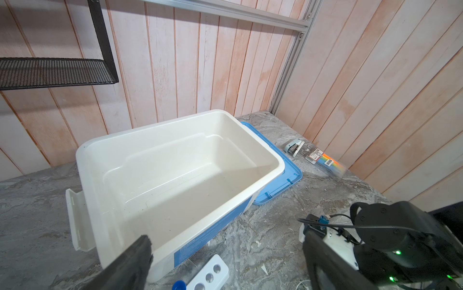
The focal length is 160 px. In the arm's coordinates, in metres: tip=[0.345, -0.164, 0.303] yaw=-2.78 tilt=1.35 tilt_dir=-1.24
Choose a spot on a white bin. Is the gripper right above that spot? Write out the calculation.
White bin: at (171, 177)
Spot straight below the gripper: below the picture
Error right in the picture ≈ -0.110 m
Error up in the picture ≈ 0.263 m
Picture right, in the arm's axes = (cos(yaw), sin(yaw)) = (cos(-2.78), sin(-2.78)) = (-0.935, -0.354)
Picture up, in the arm's axes = (-sin(yaw), cos(yaw)) = (0.354, -0.935)
Move = error right · picture right + error up · picture up = -0.110 · (-0.935, -0.354) + 0.263 · (0.354, -0.935) = (0.196, -0.207) m
New position = tip + move = (0.345, -0.164) + (0.196, -0.207) = (0.541, -0.371) m
Length of the move = √(0.196² + (-0.207)²) = 0.285 m
Lined up (within 0.02 m)? 0.285 ≥ 0.02, so no
